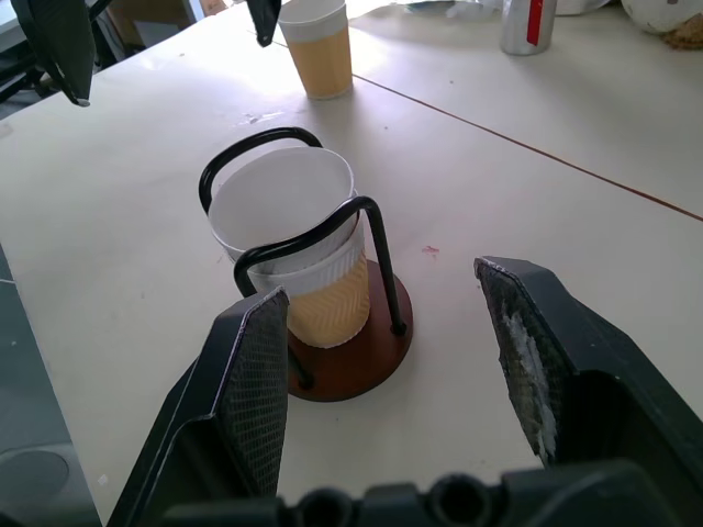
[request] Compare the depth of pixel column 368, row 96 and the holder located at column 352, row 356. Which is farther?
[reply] pixel column 368, row 96
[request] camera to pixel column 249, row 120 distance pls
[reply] 47.3 centimeters
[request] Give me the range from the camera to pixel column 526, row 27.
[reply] 43.0 centimeters
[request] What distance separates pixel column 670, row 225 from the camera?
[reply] 29.6 centimeters
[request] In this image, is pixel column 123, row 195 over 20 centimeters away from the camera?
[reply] yes
